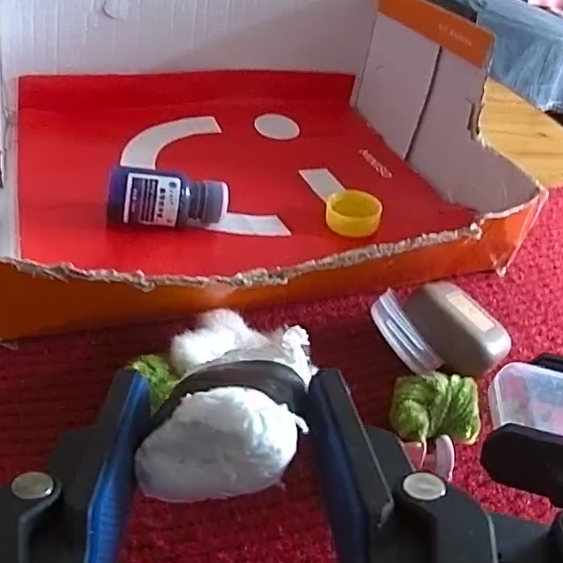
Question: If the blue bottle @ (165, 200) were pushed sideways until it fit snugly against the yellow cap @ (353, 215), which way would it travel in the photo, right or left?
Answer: right

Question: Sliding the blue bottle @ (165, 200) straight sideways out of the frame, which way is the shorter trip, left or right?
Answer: left

